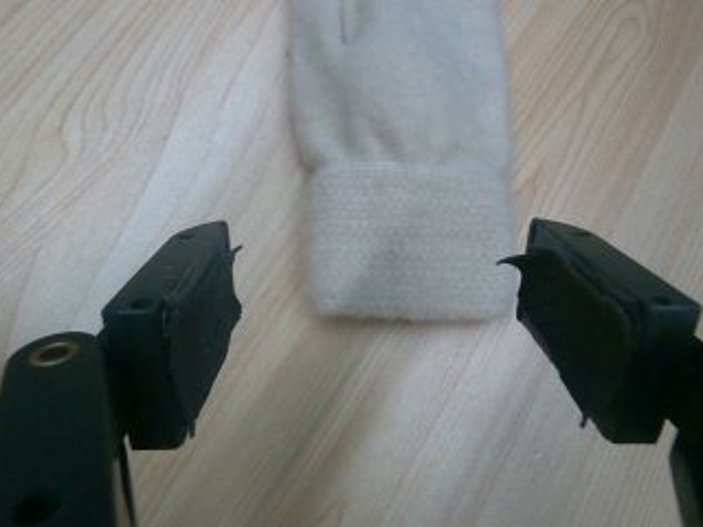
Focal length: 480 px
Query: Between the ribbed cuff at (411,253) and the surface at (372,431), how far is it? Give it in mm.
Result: 62
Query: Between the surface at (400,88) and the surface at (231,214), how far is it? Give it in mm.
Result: 76
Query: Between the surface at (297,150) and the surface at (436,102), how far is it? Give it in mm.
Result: 54
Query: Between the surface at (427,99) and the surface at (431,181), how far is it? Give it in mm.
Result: 29
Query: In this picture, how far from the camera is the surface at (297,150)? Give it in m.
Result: 0.182
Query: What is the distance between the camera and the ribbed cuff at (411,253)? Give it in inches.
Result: 6.4
